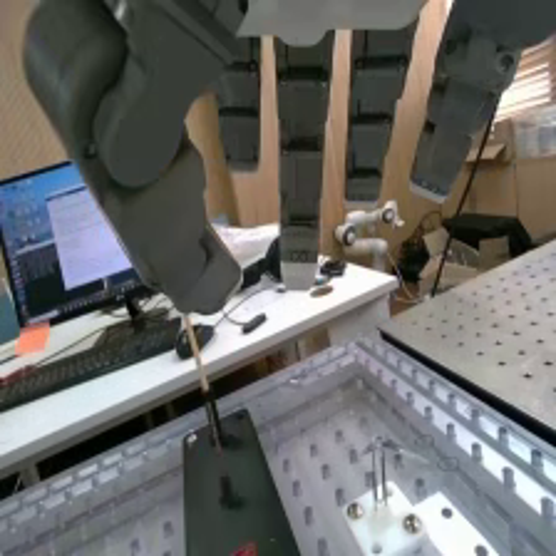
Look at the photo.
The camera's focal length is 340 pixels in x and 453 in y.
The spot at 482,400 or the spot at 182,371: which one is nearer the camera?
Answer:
spot at 482,400
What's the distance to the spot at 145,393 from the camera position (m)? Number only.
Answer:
0.652
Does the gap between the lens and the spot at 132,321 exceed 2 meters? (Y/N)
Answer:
N
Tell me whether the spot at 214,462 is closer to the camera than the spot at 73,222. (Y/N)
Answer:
Y
